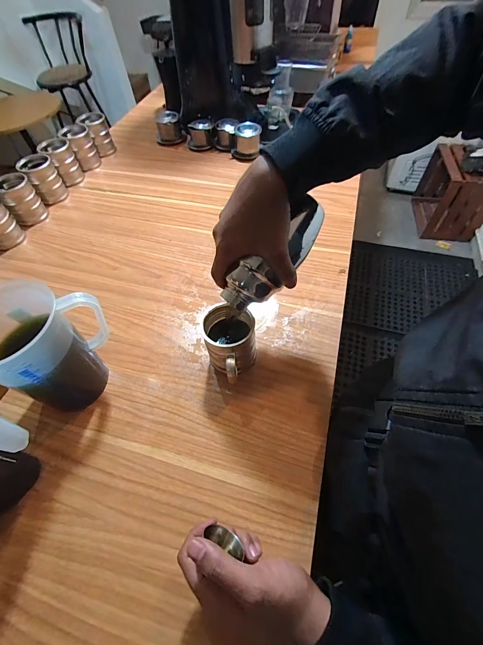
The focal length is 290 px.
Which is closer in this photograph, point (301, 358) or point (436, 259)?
point (301, 358)

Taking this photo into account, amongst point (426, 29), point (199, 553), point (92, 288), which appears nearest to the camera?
point (199, 553)

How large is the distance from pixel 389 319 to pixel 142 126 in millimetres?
1529

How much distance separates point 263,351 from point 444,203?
2.238 m

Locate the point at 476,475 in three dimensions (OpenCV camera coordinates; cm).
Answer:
(12.9, 8.4, 15.9)

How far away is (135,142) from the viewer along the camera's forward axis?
90.3cm

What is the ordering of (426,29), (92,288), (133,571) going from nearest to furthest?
(426,29) → (133,571) → (92,288)

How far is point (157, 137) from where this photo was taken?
888 millimetres

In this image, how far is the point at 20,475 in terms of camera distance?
37.2 centimetres

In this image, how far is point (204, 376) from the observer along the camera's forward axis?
449 mm

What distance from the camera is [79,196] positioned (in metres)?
0.752

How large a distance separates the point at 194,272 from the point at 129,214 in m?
0.263

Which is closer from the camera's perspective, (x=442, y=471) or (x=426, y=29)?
(x=442, y=471)

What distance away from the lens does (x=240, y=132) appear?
778mm

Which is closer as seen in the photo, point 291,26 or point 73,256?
point 73,256

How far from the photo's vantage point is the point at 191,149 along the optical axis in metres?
0.854

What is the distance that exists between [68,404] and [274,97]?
3.219 ft

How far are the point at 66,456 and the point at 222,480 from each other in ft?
0.711

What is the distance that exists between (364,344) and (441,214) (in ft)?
4.053

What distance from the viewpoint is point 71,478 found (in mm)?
380

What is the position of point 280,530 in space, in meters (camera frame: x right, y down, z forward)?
(0.045, 0.239, 0.334)

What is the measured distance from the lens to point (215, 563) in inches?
9.11

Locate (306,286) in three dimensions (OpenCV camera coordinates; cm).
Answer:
(11.9, -6.7, 53.7)
